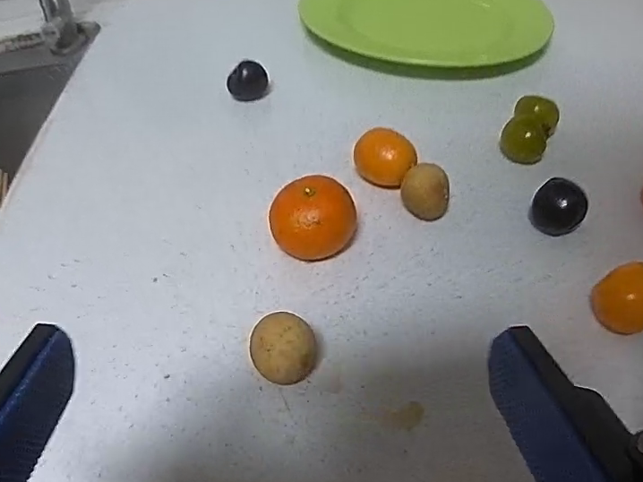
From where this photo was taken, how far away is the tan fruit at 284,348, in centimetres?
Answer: 20.4 cm or so.
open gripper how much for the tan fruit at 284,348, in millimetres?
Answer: It measures about 29 mm.
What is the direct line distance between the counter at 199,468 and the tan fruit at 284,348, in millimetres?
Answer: About 58 mm.
